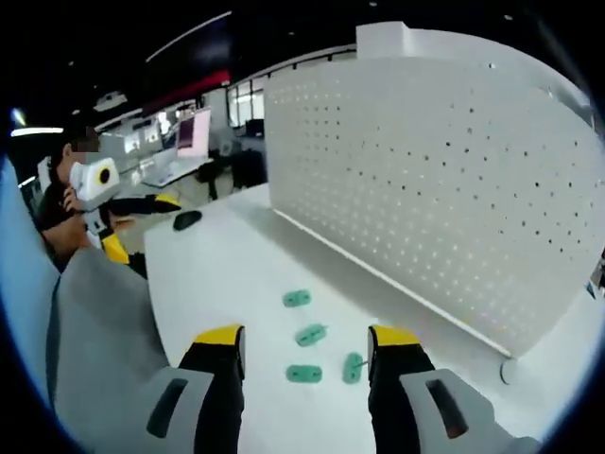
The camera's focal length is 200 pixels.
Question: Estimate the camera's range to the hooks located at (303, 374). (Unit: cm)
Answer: 21.1 cm

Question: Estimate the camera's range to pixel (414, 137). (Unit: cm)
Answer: 21.0 cm

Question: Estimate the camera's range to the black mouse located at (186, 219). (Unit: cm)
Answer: 51.2 cm

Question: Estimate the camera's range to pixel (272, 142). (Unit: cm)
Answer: 45.2 cm

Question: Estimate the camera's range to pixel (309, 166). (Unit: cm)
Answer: 39.0 cm

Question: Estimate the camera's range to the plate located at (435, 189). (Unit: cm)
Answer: 21.8 cm

